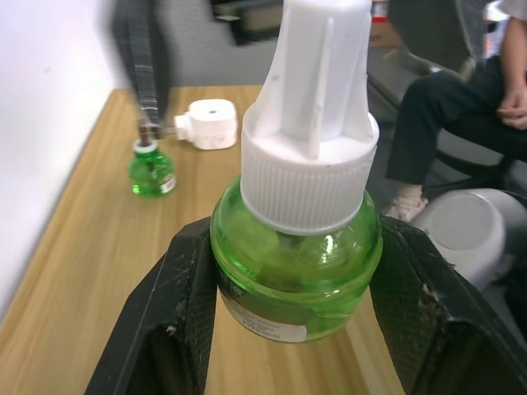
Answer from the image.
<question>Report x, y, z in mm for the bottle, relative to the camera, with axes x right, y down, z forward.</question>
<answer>(-108, -25, 312)</answer>
